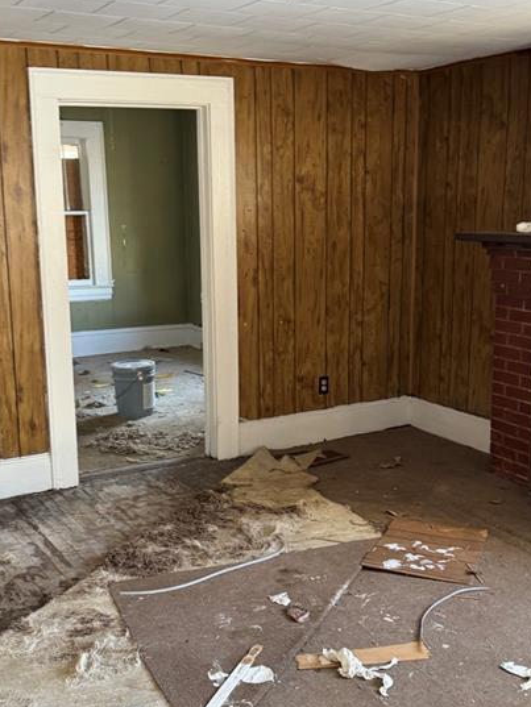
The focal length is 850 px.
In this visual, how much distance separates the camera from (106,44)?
437cm

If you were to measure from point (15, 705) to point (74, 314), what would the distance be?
570 centimetres

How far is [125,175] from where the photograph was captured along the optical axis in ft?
26.6

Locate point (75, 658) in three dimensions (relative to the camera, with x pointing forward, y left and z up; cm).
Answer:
(292, 65, -105)

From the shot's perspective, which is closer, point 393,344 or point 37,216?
point 37,216

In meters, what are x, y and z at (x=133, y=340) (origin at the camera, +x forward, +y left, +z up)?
(8.37, 1.28, 0.13)

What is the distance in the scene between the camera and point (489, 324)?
505 centimetres

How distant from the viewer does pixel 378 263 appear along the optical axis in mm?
5545

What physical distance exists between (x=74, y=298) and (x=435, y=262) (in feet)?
12.5

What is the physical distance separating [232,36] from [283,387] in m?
2.14

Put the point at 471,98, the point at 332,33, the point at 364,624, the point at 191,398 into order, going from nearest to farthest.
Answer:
the point at 364,624
the point at 332,33
the point at 471,98
the point at 191,398

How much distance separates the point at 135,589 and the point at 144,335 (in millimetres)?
5143

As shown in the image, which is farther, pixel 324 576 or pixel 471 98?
pixel 471 98

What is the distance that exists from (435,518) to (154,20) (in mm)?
2645

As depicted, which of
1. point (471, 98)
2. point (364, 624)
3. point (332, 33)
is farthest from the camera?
point (471, 98)

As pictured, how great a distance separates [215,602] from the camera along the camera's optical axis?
10.9 ft

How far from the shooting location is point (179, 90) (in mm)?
4724

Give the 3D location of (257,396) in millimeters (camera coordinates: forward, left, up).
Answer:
(5273, 48, -270)

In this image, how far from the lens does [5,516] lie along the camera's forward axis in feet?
14.2

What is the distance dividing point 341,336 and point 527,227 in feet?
5.09

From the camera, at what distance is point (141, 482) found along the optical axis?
479 centimetres

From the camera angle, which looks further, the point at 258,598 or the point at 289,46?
the point at 289,46

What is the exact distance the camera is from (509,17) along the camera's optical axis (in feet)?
12.2
